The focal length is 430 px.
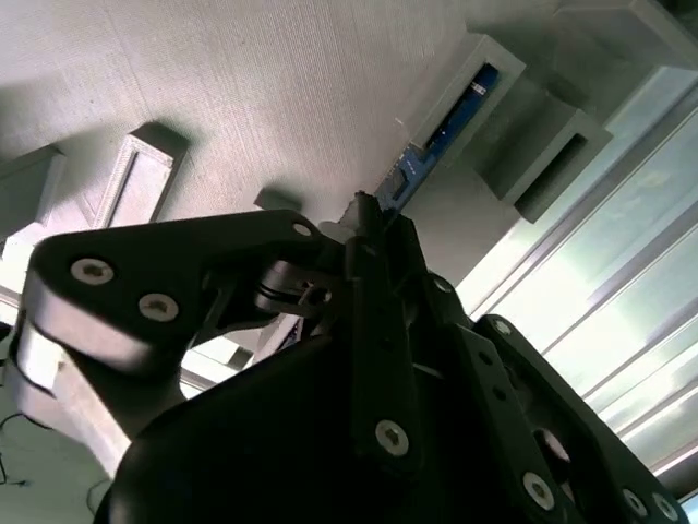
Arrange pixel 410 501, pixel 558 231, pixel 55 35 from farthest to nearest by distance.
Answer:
1. pixel 558 231
2. pixel 55 35
3. pixel 410 501

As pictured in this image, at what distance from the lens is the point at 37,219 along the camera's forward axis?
17.0cm

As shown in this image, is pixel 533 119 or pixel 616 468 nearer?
pixel 616 468

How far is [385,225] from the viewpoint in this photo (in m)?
0.140

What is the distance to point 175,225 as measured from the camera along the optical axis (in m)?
0.095

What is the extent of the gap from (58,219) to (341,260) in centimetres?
12.8

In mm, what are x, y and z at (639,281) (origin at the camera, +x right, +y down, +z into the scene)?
(127, 10, 186)

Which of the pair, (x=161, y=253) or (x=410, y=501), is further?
(x=161, y=253)

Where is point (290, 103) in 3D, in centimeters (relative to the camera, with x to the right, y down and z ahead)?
(-1.9, -5.3, 14.8)

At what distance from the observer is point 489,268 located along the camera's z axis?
0.605 feet

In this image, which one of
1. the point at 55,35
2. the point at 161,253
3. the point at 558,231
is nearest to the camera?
the point at 161,253

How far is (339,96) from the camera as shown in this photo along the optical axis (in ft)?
0.480

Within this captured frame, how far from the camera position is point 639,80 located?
0.142 m

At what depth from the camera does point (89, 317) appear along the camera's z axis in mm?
67

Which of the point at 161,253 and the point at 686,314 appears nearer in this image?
the point at 161,253

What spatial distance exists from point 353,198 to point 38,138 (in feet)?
0.386

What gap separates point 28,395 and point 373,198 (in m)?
0.111

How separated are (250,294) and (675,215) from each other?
0.556 feet

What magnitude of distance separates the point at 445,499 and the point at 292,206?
12.0 centimetres

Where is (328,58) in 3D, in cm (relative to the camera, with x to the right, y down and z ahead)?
(-0.6, -6.5, 14.0)

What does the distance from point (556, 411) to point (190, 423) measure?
0.259 ft

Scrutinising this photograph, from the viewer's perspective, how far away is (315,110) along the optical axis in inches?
5.86

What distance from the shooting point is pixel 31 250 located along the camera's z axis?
0.186 metres
